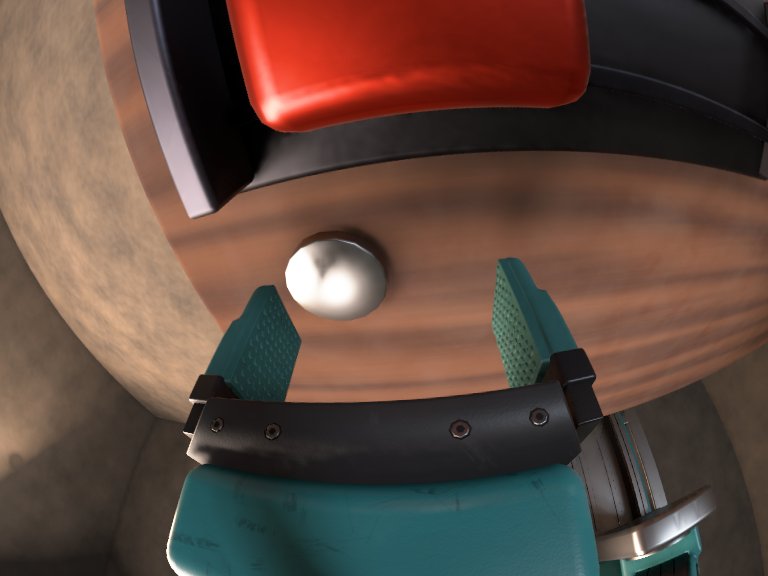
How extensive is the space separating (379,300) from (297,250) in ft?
0.17

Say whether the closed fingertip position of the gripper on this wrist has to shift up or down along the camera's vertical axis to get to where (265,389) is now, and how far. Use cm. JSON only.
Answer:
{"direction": "down", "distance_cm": 3.2}

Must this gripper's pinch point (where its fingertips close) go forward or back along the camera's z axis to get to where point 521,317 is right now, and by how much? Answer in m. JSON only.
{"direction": "back", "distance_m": 0.042}

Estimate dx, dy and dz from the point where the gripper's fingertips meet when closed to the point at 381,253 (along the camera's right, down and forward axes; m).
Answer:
(-0.003, -0.025, 0.022)

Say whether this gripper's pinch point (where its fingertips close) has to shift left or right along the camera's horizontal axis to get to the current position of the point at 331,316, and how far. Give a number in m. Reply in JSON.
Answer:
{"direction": "left", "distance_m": 0.032}

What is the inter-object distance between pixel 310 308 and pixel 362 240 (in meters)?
0.05

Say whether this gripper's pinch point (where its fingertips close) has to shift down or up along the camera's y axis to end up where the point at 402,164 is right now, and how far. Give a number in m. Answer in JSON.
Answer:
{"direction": "up", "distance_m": 0.062}

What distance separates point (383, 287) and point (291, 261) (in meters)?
0.05

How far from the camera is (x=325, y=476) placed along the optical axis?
5.2 cm

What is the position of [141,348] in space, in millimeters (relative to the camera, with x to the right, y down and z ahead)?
(-1603, 400, 1483)

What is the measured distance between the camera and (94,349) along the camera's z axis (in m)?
1.61

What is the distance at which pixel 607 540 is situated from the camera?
0.779ft

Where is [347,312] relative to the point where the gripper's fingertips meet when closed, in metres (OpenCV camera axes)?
(-0.022, 0.006, 0.032)

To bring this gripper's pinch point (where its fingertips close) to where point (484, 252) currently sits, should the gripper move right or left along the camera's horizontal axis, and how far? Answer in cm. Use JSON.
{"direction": "right", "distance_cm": 5.1}

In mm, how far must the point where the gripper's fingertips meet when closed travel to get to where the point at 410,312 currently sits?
49

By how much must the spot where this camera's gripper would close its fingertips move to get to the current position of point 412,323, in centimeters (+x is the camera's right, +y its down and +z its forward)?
(1.6, 1.4, 5.3)

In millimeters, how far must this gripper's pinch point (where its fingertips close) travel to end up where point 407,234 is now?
38

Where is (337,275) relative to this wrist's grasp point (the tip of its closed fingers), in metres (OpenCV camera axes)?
(-0.025, -0.014, 0.015)

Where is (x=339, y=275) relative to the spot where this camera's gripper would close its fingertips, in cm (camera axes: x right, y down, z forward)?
(-2.4, -1.4, 1.5)

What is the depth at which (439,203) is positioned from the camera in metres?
0.13
